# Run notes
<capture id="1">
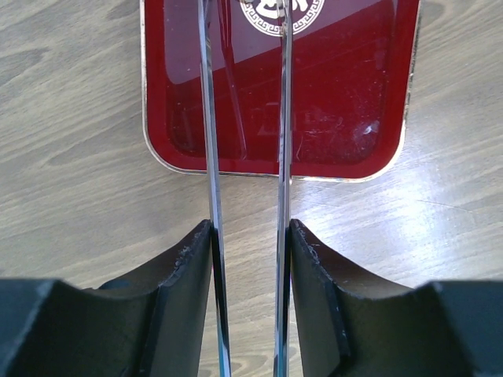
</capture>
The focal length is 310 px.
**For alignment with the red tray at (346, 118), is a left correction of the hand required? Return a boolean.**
False

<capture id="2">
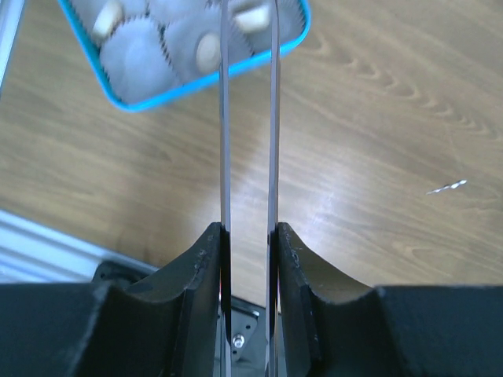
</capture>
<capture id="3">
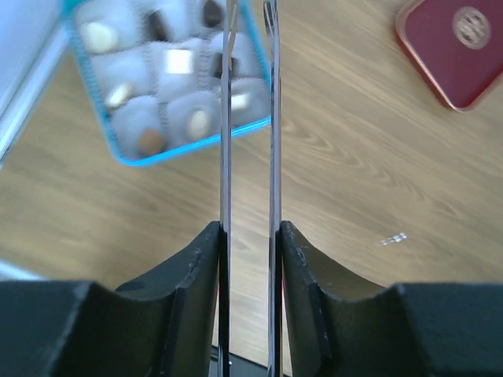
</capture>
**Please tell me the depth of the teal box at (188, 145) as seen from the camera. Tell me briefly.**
Around 32.3 centimeters.

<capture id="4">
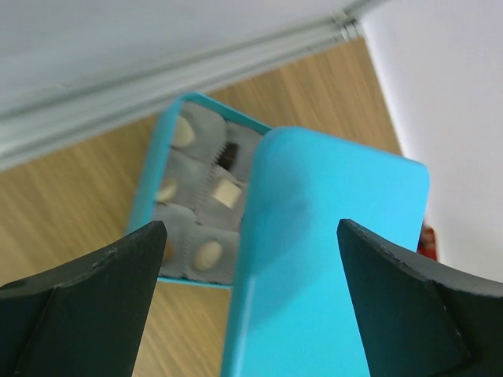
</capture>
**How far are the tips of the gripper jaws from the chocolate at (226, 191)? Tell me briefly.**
About 19.7 centimeters straight-line.

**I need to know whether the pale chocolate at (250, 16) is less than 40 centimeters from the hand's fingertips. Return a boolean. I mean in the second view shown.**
True

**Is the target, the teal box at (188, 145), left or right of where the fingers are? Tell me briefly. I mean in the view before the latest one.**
Left, that's it.

